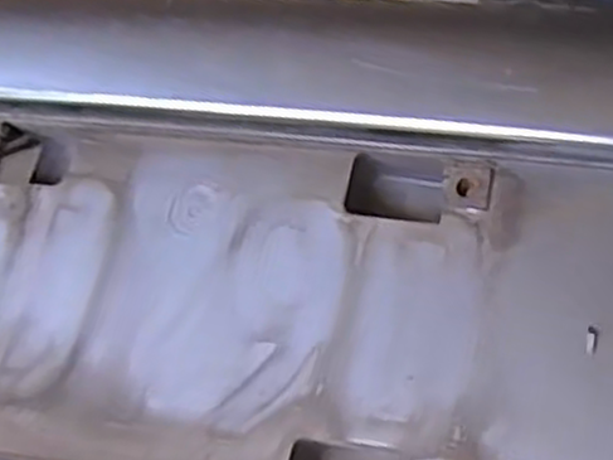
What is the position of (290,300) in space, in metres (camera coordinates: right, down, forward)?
(-0.004, 0.026, 0.375)

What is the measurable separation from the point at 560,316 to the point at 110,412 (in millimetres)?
179

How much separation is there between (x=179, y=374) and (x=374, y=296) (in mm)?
81

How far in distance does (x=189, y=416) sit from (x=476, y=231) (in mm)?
128

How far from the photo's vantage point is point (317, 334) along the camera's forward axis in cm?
36.8

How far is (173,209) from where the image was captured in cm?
40.6

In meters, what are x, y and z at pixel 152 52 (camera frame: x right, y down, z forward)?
(-0.063, -0.077, 0.415)

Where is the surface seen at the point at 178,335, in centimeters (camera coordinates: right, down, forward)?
(-4.5, 3.9, 38.9)

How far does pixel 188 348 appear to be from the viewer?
15.19 inches

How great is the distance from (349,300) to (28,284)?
0.140 metres

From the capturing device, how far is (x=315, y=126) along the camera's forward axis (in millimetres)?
387

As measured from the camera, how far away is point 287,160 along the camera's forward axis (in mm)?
390

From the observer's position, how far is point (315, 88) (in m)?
0.386

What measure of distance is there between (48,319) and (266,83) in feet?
0.419

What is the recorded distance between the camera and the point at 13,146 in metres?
0.450

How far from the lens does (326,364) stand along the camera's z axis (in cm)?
36.3

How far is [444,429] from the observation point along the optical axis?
341 millimetres
